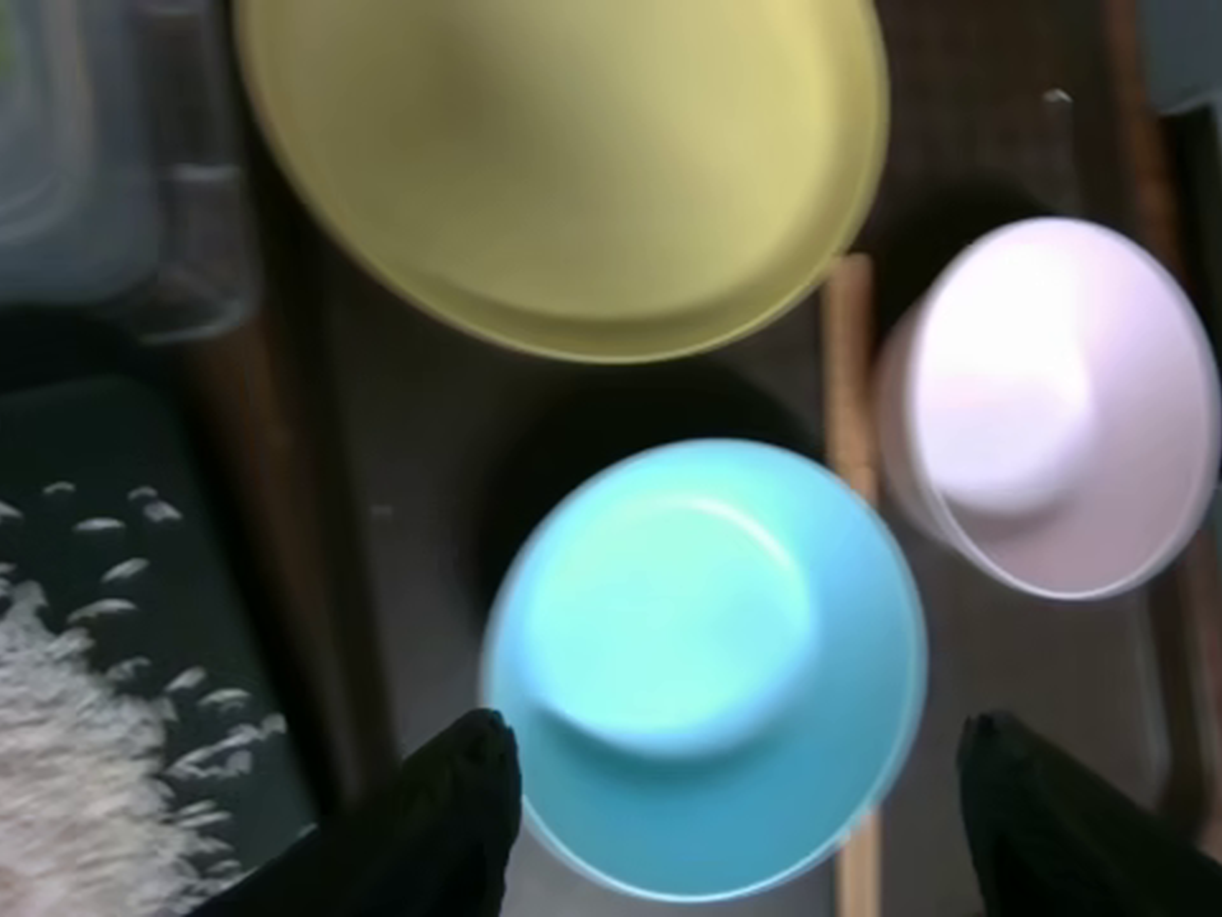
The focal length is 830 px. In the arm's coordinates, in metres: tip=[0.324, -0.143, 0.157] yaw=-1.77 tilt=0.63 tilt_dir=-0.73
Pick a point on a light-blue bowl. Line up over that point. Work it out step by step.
Light-blue bowl: pixel (703, 676)
Spot straight below the gripper: (543, 611)
Gap right in the image: about 0.050 m
Gap up in the image: about -0.022 m
Image right, in the arm's axes = (cos(yaw), sin(yaw)) = (cos(-1.77), sin(-1.77)) = (-0.198, -0.980)
Image up, in the arm's axes = (-sin(yaw), cos(yaw)) = (0.980, -0.198)
Move = gap right * image right + gap up * image up = 0.050 * (-0.198, -0.980) + (-0.022) * (0.980, -0.198) = (-0.031, -0.045) m
Target = tip + move = (0.324, -0.143) + (-0.031, -0.045) = (0.293, -0.188) m
Length of the move = sqrt((-0.031)^2 + (-0.045)^2) = 0.055 m
Lined up to begin with (within 0.02 m)? 0.055 >= 0.02, so no
